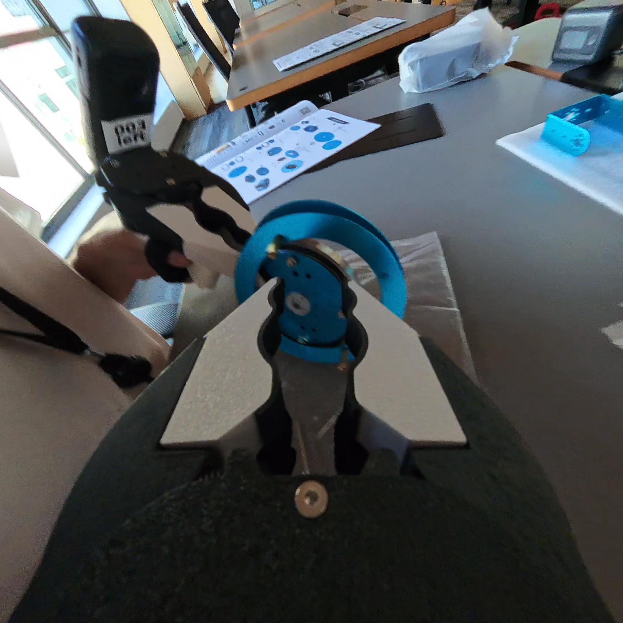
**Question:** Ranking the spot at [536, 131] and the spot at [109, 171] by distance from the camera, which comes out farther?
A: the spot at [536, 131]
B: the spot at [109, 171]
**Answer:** A

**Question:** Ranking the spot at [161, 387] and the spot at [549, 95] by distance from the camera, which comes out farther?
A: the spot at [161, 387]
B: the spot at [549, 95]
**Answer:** B

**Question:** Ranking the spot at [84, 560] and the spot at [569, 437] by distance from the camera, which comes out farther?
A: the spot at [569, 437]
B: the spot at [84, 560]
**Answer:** A

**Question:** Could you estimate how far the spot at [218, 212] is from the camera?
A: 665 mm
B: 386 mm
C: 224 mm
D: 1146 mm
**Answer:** C

